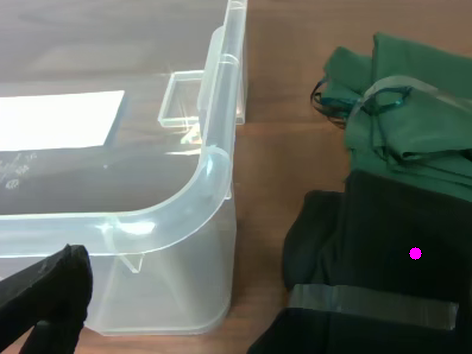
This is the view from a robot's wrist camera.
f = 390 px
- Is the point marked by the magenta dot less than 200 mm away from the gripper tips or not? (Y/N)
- Y
